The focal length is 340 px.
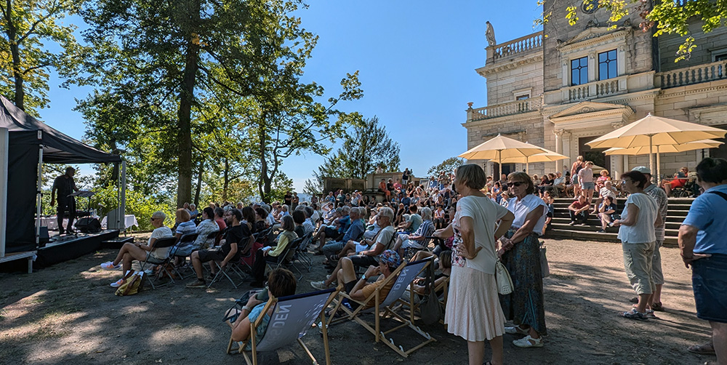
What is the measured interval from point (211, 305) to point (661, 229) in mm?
6107

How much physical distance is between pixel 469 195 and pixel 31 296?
6627 millimetres

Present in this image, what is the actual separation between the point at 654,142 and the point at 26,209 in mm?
13924

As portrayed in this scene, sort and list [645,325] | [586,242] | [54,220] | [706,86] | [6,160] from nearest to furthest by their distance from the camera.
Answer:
[645,325]
[6,160]
[586,242]
[54,220]
[706,86]

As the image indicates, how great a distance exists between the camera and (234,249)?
5504mm

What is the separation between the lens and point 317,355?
3.30 metres

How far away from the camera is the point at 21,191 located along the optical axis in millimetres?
6527

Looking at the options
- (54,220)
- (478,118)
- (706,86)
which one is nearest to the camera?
(54,220)

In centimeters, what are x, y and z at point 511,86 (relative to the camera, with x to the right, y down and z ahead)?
(968, -630, 2211)

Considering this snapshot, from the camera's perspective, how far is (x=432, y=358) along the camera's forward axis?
3.20 meters

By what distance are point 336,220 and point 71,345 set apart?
571cm

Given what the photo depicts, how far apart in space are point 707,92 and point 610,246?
38.0 feet

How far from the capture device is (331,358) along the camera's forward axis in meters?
3.24

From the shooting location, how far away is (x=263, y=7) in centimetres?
1458

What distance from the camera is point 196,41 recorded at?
1147 cm

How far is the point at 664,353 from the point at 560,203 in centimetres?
1112

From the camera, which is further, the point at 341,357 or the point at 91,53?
the point at 91,53

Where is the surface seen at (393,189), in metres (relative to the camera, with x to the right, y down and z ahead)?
(1.62, 0.37, 18.20)

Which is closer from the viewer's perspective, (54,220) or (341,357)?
(341,357)

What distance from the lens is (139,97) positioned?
470 inches

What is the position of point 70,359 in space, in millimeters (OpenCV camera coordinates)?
(-2773, 1674, 3195)

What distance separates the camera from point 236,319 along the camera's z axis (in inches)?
128

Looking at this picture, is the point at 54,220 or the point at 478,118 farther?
the point at 478,118
